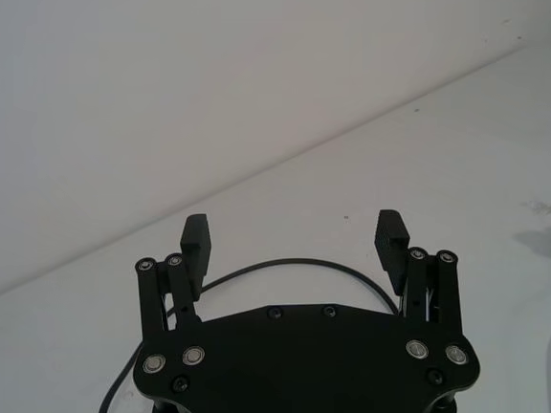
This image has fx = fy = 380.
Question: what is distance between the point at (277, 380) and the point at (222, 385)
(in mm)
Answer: Estimated: 14 mm.

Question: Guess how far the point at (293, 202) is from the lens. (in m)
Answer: Estimated at 0.479 m.

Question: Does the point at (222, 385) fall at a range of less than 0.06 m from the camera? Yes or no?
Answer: No.

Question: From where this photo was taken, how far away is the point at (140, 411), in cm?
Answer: It's 28.6 cm away.

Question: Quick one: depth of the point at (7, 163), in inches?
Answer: That's 14.6 in.

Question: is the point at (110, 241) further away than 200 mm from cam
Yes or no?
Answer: Yes.

